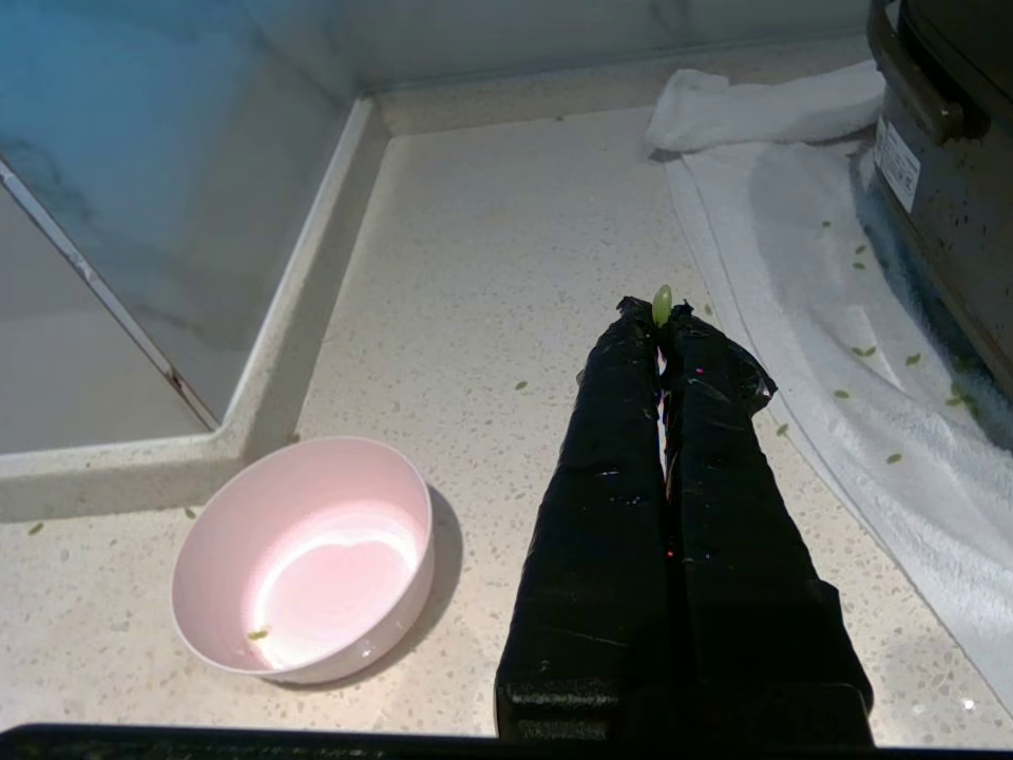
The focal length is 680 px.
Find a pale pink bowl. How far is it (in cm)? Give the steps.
Pixel: (302, 573)
Endpoints: (289, 681), (319, 439)
Size in pixels = √((319 − 289)² + (681 − 439)²) = 244 px
Real size ≈ 11.7 cm
Depth = focal length × real size / size in pixels = 680 × 11.7 / 244 = 32.6 cm
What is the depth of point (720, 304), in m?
0.438
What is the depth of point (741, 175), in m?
0.521
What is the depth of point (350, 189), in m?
0.529
